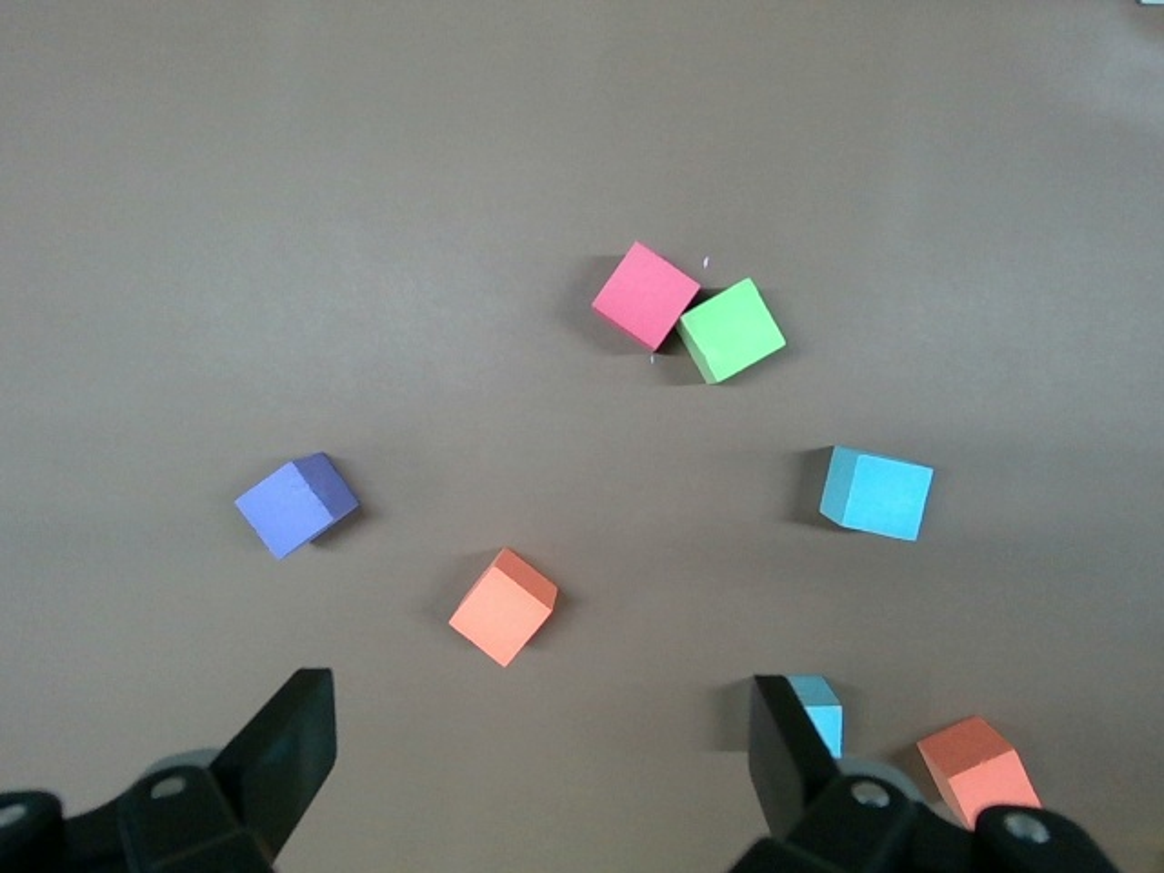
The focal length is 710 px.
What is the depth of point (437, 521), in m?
0.620
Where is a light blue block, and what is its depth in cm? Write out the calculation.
Pixel: (875, 491)
Endpoints: (827, 483), (924, 505)
Apparent size = √((924 - 827)² + (505 - 483)²) = 99 px
Actual size ≈ 7.6 cm
Distance from the camera = focal length · actual size / apparent size = 710 · 7.6 / 99 = 54.5 cm
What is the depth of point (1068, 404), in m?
0.597
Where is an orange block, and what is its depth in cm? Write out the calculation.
Pixel: (506, 604)
Endpoints: (475, 645), (535, 569)
Apparent size = √((535 - 475)² + (645 - 569)²) = 97 px
Actual size ≈ 7.9 cm
Distance from the camera = focal length · actual size / apparent size = 710 · 7.9 / 97 = 57.8 cm
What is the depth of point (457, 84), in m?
0.582
